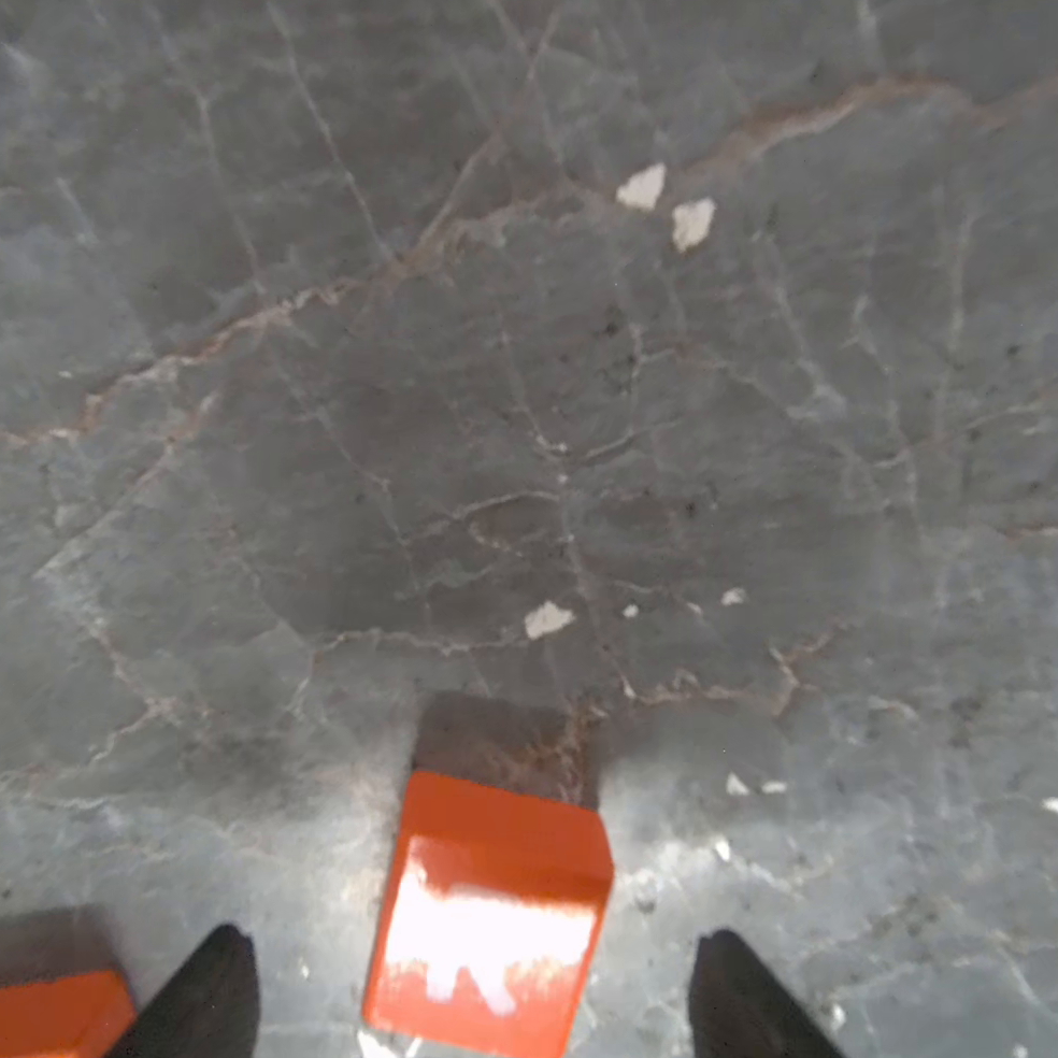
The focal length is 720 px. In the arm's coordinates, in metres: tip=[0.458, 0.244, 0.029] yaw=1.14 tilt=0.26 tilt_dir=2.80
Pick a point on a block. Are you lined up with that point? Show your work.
Block: pixel (503, 867)
Where the gripper would land: (489, 953)
Offset right in the picture: about 0.002 m
Offset up in the picture: about 0.011 m
Picture right, in the arm's axes = (cos(yaw), sin(yaw)) = (cos(1.14), sin(1.14)) = (0.418, 0.909)
Picture up, in the arm's axes = (-sin(yaw), cos(yaw)) = (-0.909, 0.418)
Move = offset right * picture right + offset up * picture up = 0.002 * (0.418, 0.909) + 0.011 * (-0.909, 0.418) = (-0.009, 0.006) m
Goal = tip + move = (0.458, 0.244) + (-0.009, 0.006) = (0.449, 0.250) m
Distance to move = sqrt((-0.009)^2 + 0.006^2) = 0.011 m
Lined up (within 0.02 m)? 0.011 < 0.02, so yes
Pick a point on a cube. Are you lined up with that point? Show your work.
Cube: pixel (15, 1046)
Where the gripper would land: (489, 953)
Offset right in the picture: about -0.069 m
Offset up in the picture: about -0.020 m
Picture right, in the arm's axes = (cos(yaw), sin(yaw)) = (cos(1.14), sin(1.14)) = (0.418, 0.909)
Picture up, in the arm's axes = (-sin(yaw), cos(yaw)) = (-0.909, 0.418)
Move = offset right * picture right + offset up * picture up = -0.069 * (0.418, 0.909) + (-0.020) * (-0.909, 0.418) = (-0.011, -0.071) m
Goal = tip + move = (0.458, 0.244) + (-0.011, -0.071) = (0.447, 0.173) m
Distance to move = sqrt((-0.011)^2 + (-0.071)^2) = 0.072 m
Lined up (within 0.02 m)? 0.072 >= 0.02, so no
